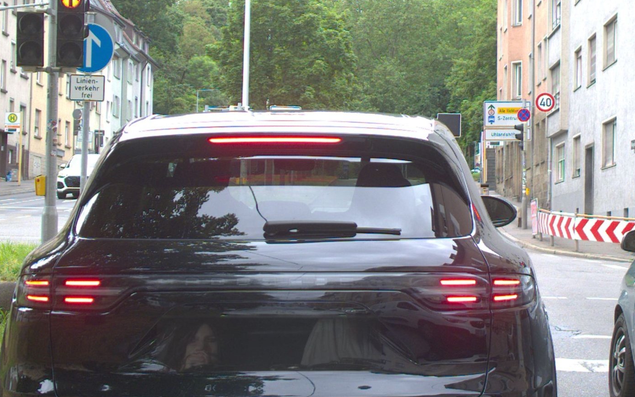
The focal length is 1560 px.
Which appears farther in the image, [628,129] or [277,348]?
[628,129]

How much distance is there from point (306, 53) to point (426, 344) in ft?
186

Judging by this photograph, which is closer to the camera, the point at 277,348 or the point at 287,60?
the point at 277,348

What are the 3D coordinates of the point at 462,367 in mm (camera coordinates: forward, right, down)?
(4843, 449, 521)

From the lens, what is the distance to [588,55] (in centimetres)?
4864

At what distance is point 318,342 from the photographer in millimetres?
4774

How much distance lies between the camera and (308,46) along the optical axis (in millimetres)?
64196

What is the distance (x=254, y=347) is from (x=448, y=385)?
0.63m

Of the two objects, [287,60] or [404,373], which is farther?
[287,60]

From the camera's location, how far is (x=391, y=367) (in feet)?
16.1

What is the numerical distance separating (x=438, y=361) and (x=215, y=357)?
0.69 m

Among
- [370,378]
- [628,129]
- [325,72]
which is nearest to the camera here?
[370,378]

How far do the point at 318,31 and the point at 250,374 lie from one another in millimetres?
56642

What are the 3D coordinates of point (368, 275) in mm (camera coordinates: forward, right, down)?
(4896, 159, 239)

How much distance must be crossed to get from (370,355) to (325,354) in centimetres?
15

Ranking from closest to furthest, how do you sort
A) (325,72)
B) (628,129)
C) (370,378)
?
(370,378) → (628,129) → (325,72)

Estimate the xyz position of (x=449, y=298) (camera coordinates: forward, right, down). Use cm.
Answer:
(492, 42, 31)

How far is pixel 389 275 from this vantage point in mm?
4984

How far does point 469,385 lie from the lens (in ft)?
16.5

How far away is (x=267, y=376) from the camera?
4.95 m

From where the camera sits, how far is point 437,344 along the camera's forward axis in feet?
16.2

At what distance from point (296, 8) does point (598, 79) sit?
58.4 feet

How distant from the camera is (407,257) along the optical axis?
4929mm
